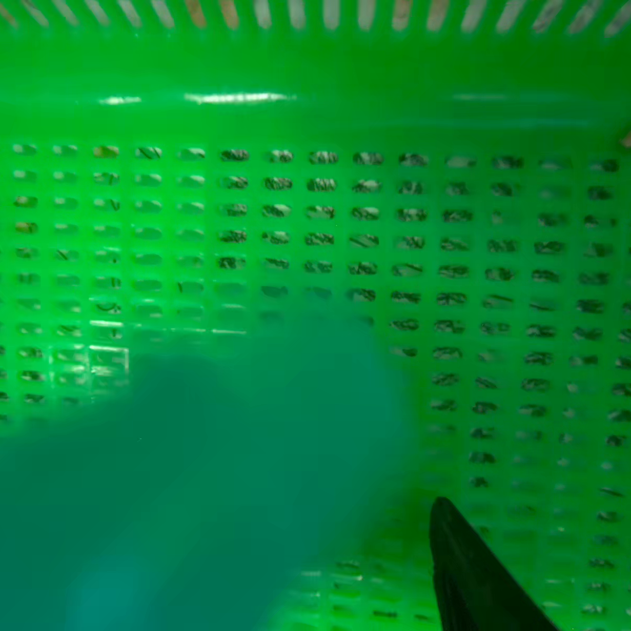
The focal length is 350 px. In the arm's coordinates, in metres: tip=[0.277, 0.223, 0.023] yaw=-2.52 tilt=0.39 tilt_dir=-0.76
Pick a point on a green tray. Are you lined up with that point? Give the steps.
Green tray: at (105, 178)
Spot straight below the gripper: (328, 493)
Offset right in the picture: about -0.064 m
Offset up in the picture: about 0.086 m
Picture right, in the arm's axes = (cos(yaw), sin(yaw)) = (cos(-2.52), sin(-2.52)) = (-0.813, -0.582)
Picture up, in the arm's axes = (-sin(yaw), cos(yaw)) = (0.582, -0.813)
Move = offset right * picture right + offset up * picture up = -0.064 * (-0.813, -0.582) + 0.086 * (0.582, -0.813) = (0.102, -0.033) m
Target = tip + move = (0.277, 0.223) + (0.102, -0.033) = (0.379, 0.190) m
Distance to move = sqrt(0.102^2 + (-0.033)^2) = 0.107 m
Lined up (within 0.02 m)? 0.107 >= 0.02, so no
